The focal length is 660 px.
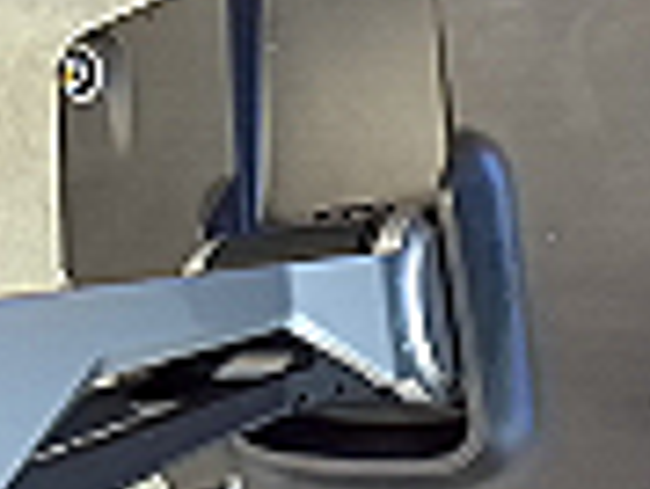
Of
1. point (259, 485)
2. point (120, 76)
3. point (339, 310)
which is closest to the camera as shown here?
point (339, 310)

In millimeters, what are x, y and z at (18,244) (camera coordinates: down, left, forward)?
(-2, 513, 1144)

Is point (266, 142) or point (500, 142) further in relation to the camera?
point (266, 142)

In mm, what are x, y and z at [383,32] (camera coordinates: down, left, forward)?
(-177, -49, 540)

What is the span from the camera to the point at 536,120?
422 millimetres

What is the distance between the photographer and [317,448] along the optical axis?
0.495m

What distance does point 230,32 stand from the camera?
0.577 meters

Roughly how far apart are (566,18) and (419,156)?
145 millimetres

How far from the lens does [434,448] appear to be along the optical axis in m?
0.445

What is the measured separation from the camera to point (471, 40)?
44.6 cm

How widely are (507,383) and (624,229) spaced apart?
121 millimetres

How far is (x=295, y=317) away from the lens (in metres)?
0.327

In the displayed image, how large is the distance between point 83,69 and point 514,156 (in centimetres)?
43.2

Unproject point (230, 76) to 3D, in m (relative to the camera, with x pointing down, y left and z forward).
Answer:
(-0.147, 0.082, 0.571)

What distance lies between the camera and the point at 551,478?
1.356 ft

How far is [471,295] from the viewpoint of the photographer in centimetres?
42.6

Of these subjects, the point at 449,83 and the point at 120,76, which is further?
the point at 120,76

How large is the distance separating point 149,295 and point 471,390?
248 mm

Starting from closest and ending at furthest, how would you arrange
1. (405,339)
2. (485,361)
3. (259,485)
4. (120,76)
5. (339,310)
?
(339,310), (405,339), (485,361), (259,485), (120,76)

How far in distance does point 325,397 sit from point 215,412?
2.81 inches

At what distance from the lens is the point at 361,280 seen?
1.197ft

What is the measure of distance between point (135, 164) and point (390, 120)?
0.253 meters
